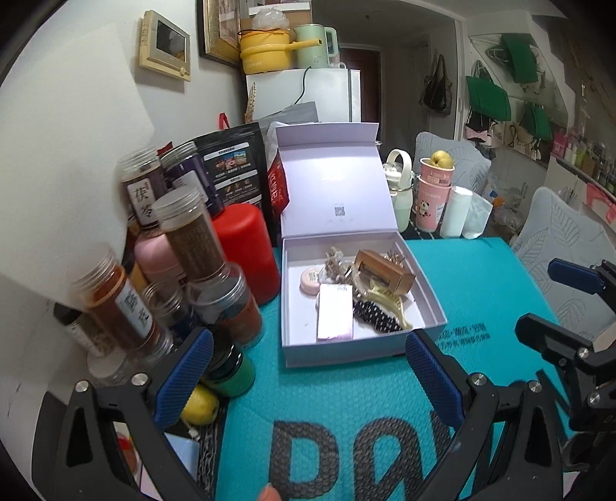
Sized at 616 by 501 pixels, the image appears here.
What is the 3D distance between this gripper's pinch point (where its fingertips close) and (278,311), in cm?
26.2

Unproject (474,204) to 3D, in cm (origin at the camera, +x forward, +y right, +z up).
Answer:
(46.3, 41.2, 13.9)

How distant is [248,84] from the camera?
80.6cm

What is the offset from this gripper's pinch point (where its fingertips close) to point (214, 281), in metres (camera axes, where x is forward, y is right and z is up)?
(0.140, -0.112, 0.010)

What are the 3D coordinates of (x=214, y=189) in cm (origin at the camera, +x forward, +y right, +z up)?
(32.7, -14.0, 10.8)

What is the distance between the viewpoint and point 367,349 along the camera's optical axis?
28.4cm

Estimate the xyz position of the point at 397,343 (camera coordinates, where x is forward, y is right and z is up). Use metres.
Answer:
(0.283, 0.120, -0.109)

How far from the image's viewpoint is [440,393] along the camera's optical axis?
0.230ft

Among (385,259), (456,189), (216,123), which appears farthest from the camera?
(216,123)

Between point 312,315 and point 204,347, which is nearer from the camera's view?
point 204,347

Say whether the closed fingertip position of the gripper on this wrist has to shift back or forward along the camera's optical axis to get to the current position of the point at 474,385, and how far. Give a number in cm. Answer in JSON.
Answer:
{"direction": "back", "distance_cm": 7.2}

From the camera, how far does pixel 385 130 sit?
320.7 centimetres

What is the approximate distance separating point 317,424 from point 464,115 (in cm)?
219.8

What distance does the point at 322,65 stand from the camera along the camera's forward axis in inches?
31.16

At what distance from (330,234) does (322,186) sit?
0.338ft

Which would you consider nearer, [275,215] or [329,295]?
[329,295]

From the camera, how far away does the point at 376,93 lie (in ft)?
9.838

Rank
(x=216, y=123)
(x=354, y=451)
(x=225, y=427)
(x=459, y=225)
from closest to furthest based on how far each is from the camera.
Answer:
1. (x=354, y=451)
2. (x=225, y=427)
3. (x=459, y=225)
4. (x=216, y=123)

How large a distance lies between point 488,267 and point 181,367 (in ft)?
1.865

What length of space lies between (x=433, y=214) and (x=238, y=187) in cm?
44.6

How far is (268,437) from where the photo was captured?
22.4 cm

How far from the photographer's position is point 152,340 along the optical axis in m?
0.207

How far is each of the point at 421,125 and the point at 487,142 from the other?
991 millimetres

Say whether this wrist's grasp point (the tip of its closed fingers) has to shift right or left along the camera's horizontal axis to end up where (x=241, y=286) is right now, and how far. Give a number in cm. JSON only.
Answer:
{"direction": "left", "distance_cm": 8.1}

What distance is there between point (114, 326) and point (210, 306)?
12.4cm

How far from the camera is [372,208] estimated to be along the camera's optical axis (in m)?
0.443

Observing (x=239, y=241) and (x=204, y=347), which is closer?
(x=204, y=347)
